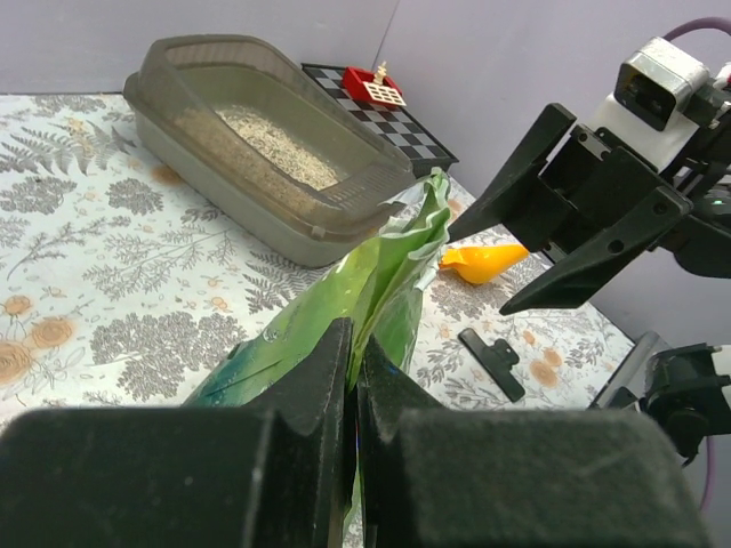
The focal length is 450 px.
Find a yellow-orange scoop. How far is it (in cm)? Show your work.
Location: (478, 265)
Edge pixels: (484, 247), (486, 282)
Span in the image = sqrt((486 - 484)**2 + (282 - 247)**2) = 35 px
Real span ~ 5.0 cm
Depth = focal length * real span / span in the image = 450 * 5.0 / 35 = 64.3 cm
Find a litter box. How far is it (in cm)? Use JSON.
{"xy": [249, 168], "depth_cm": 47.7}
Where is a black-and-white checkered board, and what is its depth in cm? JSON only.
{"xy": [394, 125], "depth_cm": 81.5}
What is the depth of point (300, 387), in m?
0.089
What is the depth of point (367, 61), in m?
0.950
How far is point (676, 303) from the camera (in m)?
0.700
